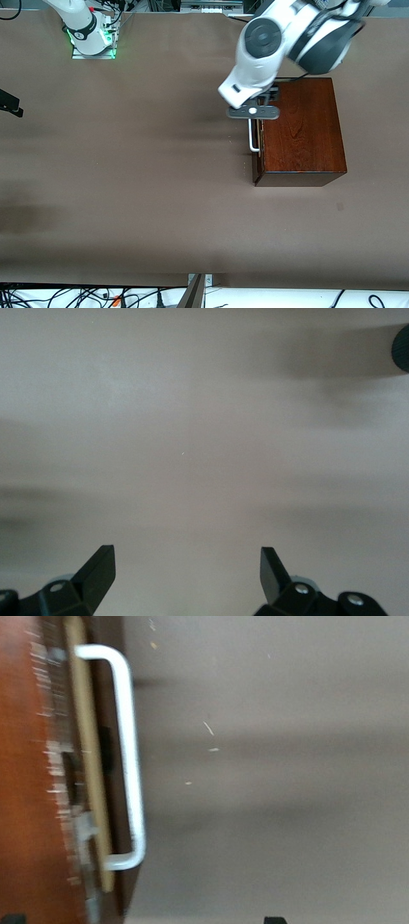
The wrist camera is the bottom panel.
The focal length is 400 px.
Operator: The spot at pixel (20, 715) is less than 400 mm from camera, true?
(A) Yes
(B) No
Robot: A
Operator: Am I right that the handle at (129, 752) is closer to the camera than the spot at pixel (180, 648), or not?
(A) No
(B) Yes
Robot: B
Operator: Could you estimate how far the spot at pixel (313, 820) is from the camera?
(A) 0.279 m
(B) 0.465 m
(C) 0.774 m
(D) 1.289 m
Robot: B
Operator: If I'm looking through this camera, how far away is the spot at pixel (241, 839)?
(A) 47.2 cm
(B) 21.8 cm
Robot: A
